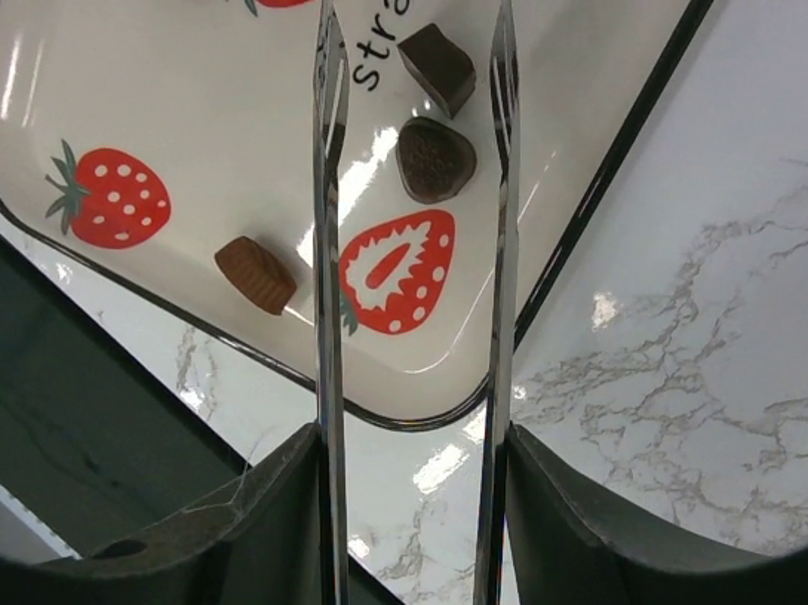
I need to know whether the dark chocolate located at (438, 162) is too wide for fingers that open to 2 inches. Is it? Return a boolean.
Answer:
false
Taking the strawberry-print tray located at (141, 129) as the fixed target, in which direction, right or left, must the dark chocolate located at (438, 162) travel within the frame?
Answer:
left
